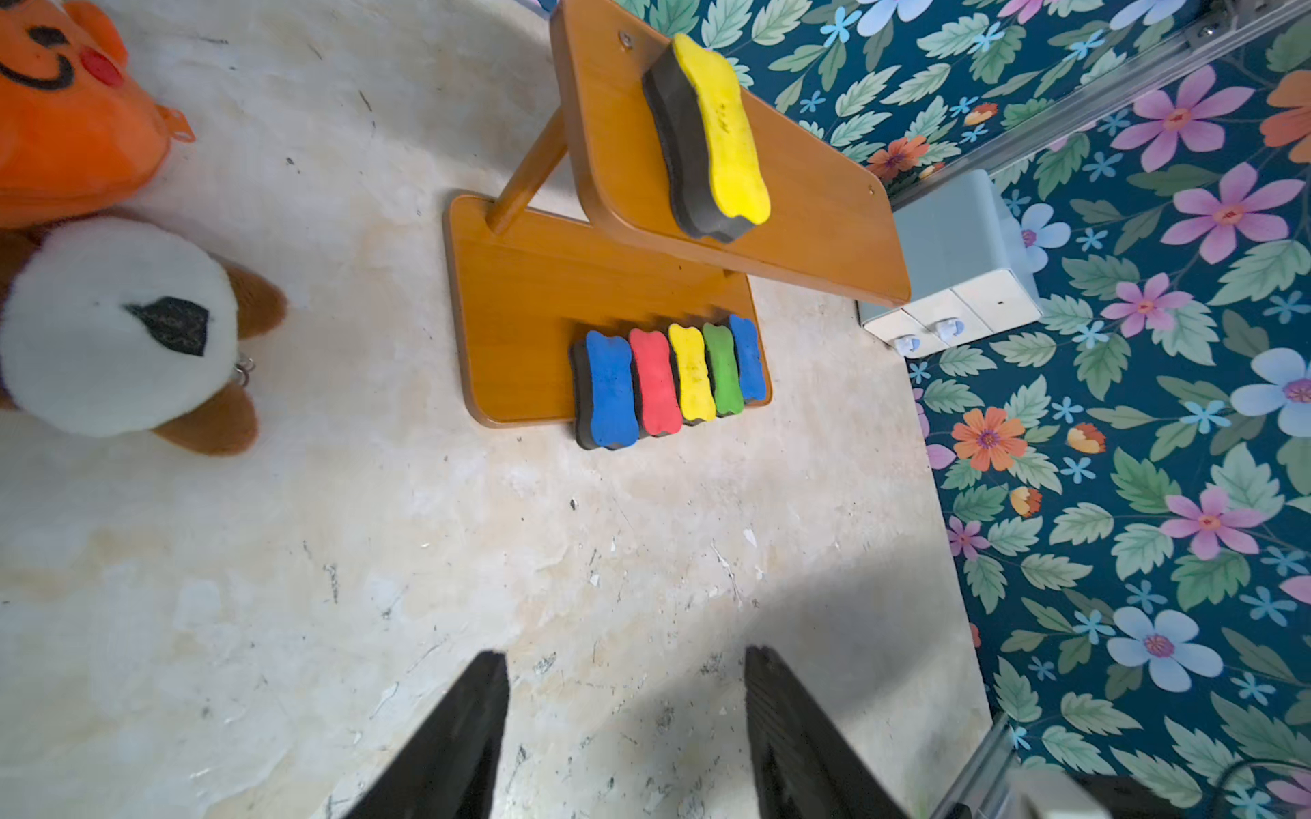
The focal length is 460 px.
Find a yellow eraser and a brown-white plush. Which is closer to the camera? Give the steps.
Yellow eraser: pixel (685, 336), depth ≈ 35.0 cm
Brown-white plush: pixel (125, 314), depth ≈ 15.7 cm
Compare the depths: 15.7 < 35.0
Answer: brown-white plush
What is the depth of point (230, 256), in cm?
20.9
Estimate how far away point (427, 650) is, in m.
0.223
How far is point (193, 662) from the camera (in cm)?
17.4
